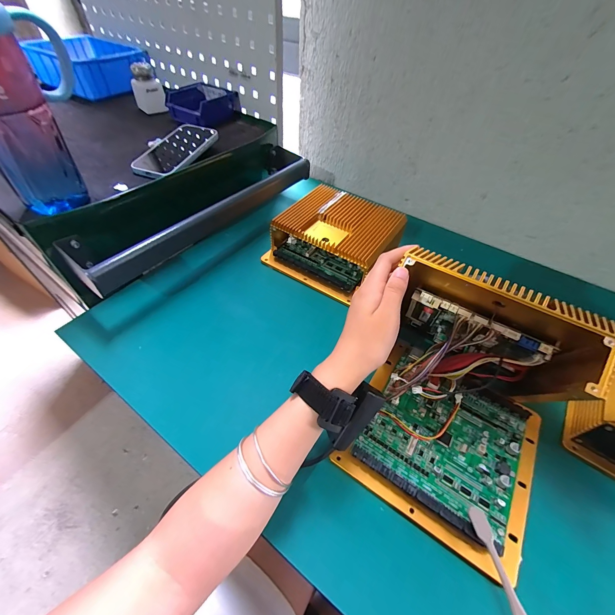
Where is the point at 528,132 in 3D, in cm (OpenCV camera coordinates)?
(33.3, -26.3, 44.1)

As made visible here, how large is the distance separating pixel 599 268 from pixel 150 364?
2.326ft

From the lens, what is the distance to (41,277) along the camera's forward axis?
782 millimetres

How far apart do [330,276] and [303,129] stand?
39.1 cm

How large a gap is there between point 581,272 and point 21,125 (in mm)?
791

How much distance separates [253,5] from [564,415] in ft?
2.46

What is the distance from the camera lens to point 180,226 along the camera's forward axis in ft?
1.41

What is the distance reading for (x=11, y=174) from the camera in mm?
316

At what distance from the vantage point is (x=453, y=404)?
13.58 inches

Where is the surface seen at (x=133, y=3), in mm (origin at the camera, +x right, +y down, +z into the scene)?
(-358, -626, 602)

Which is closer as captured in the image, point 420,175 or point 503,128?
point 503,128

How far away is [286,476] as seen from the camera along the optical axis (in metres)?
0.26

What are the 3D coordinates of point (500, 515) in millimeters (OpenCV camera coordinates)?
(182, 196, 276)

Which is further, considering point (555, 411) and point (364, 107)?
point (364, 107)

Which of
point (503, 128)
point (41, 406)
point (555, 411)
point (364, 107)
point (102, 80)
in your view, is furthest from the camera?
point (41, 406)

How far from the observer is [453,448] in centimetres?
31.4

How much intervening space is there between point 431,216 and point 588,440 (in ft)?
1.47

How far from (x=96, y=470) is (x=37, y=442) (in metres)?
0.31

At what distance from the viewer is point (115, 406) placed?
1008mm

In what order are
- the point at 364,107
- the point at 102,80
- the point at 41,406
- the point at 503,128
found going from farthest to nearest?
1. the point at 41,406
2. the point at 102,80
3. the point at 364,107
4. the point at 503,128

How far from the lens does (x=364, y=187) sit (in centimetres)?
65.8

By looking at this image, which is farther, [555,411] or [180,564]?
[555,411]

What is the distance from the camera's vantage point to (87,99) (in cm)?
59.5
